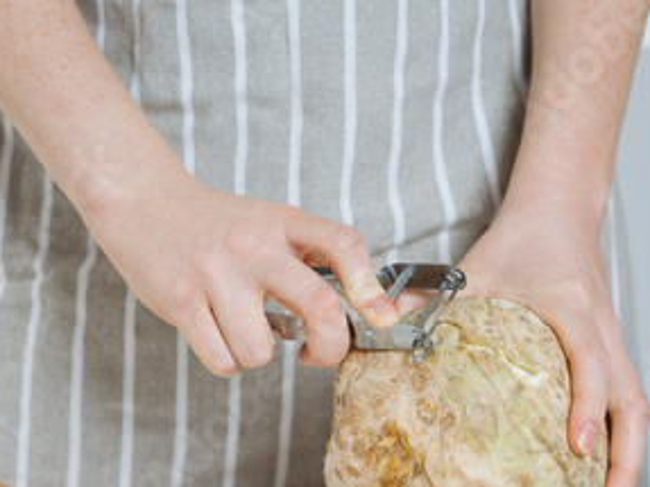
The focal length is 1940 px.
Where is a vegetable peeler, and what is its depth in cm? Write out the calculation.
Location: (395, 288)
Edge pixels: (270, 327), (463, 286)
Apparent size = √((463 - 270)² + (327 - 286)²) = 197 px
True size ≈ 11.0 cm
Depth = focal length · true size / apparent size = 1940 · 11.0 / 197 = 108.3 cm
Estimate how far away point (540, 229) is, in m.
1.174
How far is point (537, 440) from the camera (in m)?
1.051
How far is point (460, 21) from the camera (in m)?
1.271
